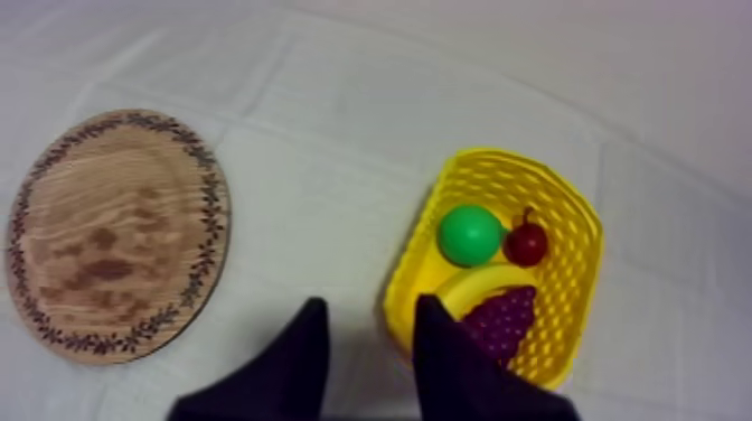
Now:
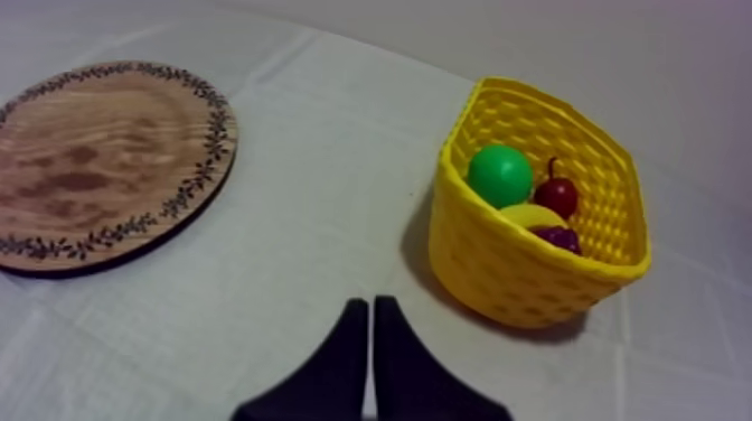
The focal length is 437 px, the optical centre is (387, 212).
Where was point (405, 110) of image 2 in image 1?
[392, 130]
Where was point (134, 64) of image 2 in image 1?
[124, 115]
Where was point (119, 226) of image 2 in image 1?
[152, 319]
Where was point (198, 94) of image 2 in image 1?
[188, 151]
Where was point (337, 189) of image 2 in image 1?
[321, 251]
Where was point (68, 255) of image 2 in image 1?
[122, 349]
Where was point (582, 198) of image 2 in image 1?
[554, 244]
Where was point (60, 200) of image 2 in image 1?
[101, 291]
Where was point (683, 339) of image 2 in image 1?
[626, 371]
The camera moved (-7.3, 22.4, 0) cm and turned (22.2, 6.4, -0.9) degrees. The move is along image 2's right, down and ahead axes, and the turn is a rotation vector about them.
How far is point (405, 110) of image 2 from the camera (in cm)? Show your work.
Same point in image 1: (392, 130)
Lens distortion: small
Corrected for the turn = (392, 130) rotated by (-22.2, -6.4, 0.9) degrees = (342, 301)
Shift in y = 301 - 110 = 191 px
Pixels from centre = 301 - 212 = 89 px
Depth = (focal length × move down - pixels from centre × move ahead) / shift = (437 × 22.4 - 89 × 0) / 191 = (9788.8 - 0) / 191 = 9788.8 / 191 = 51.3 cm
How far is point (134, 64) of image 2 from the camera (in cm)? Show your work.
Same point in image 1: (124, 115)
Lens distortion: too large to triangulate
Estimated depth ≈ 43.5 cm
